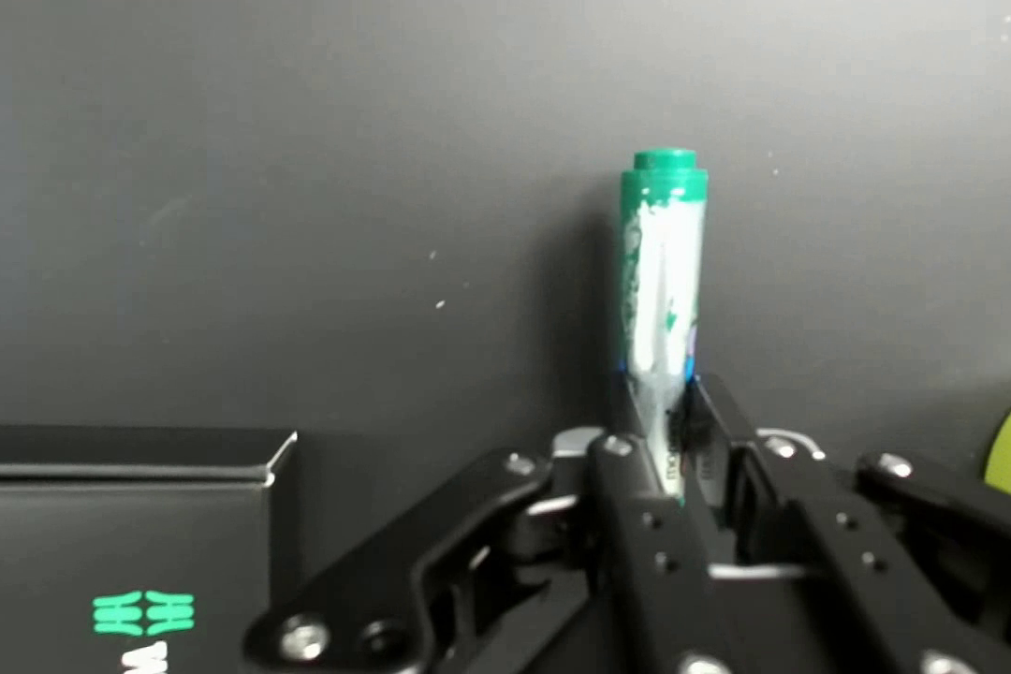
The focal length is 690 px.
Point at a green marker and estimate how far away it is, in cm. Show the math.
Pixel: (663, 272)
Edges: (618, 319), (697, 324)
Size in pixels = √((697 − 618)² + (324 − 319)²) = 79 px
Real size ≈ 1.8 cm
Distance from the camera = focal length × real size / size in pixels = 690 × 1.8 / 79 = 15.7 cm
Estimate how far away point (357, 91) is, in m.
0.170
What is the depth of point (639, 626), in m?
0.076
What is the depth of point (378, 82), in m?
0.170
